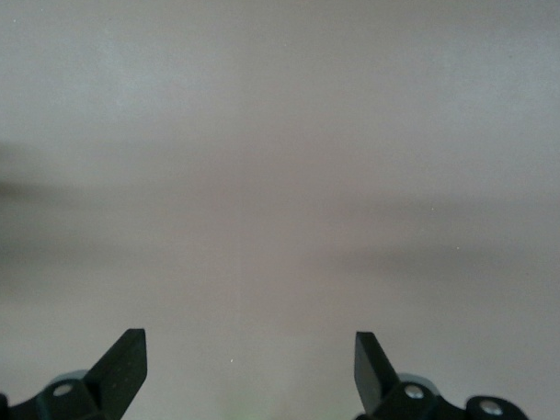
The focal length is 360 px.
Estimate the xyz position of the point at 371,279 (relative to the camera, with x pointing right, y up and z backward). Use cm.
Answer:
(14.8, -11.4, -57.9)

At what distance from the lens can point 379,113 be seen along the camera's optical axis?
1.714 ft

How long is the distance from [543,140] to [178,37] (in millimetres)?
555

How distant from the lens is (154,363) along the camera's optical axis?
24.57 inches

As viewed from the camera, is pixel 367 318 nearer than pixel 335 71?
No

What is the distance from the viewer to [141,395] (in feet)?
2.100

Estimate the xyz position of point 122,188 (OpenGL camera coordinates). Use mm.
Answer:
(-247, 33, -556)

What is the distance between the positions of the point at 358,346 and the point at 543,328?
616 mm

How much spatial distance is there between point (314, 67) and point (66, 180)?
1.379 ft

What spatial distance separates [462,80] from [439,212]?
0.196 meters

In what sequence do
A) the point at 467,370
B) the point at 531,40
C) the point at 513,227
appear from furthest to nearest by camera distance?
the point at 467,370 → the point at 513,227 → the point at 531,40

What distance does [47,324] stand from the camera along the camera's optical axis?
24.09 inches

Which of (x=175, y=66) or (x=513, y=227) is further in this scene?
(x=513, y=227)

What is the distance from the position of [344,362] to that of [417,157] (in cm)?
36.4

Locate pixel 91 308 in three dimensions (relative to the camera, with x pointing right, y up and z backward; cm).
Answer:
(-32.3, -16.9, -60.3)

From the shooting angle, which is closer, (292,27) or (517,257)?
(292,27)

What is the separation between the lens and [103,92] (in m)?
0.524

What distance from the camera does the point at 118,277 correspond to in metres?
0.589

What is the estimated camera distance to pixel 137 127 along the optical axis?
1.752ft

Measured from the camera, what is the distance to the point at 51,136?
540 mm

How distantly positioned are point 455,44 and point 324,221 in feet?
1.031

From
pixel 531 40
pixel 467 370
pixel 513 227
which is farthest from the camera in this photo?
pixel 467 370

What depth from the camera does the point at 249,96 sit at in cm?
52.0
